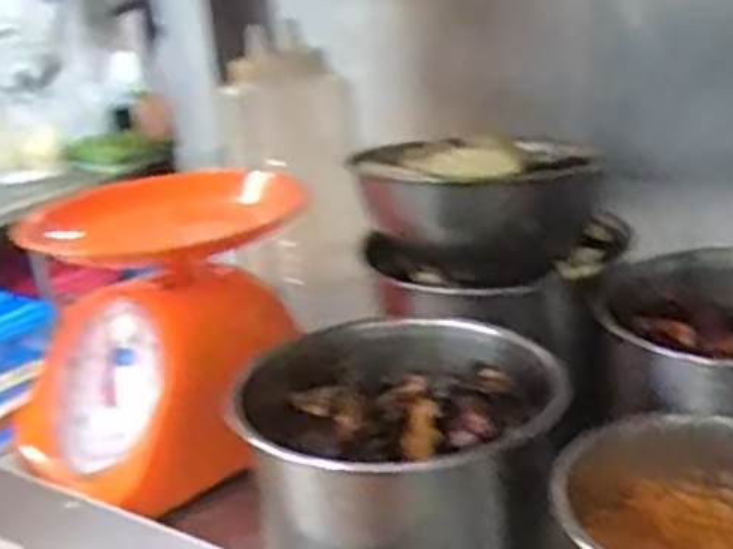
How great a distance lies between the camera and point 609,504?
0.399 meters

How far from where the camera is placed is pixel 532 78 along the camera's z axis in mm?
659

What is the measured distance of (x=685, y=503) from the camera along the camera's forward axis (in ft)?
1.325

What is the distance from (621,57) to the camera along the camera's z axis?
1.946 feet

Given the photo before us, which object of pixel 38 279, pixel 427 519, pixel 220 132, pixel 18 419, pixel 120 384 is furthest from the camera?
pixel 38 279

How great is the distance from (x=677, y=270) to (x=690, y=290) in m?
0.025

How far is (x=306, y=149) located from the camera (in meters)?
0.727

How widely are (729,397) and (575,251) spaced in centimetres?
15.4

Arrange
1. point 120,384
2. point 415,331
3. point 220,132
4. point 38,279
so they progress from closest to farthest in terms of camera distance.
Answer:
point 415,331, point 120,384, point 220,132, point 38,279

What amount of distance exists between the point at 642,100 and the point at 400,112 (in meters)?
0.211

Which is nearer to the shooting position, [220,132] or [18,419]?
[18,419]

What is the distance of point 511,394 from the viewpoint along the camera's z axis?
0.435 meters

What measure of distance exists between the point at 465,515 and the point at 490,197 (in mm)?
204

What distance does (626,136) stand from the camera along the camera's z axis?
0.608 metres

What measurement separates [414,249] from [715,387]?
192 millimetres

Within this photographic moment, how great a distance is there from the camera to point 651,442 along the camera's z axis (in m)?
0.393

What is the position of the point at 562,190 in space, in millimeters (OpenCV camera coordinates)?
(114, -49, 527)

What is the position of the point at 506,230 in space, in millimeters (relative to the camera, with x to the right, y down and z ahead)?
(83, -26, 539)

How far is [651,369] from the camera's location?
0.468 m

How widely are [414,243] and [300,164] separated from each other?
20.8cm

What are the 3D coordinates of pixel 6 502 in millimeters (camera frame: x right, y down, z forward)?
(-186, 118, 483)

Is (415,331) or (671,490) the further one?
(415,331)

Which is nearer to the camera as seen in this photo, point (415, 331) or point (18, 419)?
point (415, 331)
